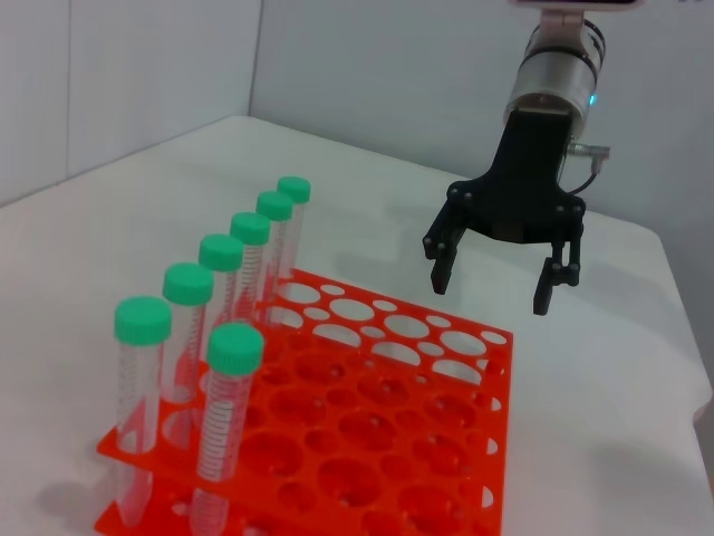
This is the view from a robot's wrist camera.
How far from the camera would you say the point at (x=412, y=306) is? 44.4 cm
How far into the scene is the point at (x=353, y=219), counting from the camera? 70.2 cm
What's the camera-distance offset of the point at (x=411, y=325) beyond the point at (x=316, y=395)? 17.4 cm
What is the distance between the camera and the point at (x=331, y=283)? 45.2 cm
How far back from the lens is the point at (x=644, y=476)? 42.7 cm
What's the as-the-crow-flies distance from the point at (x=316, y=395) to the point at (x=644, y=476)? 22.6 cm
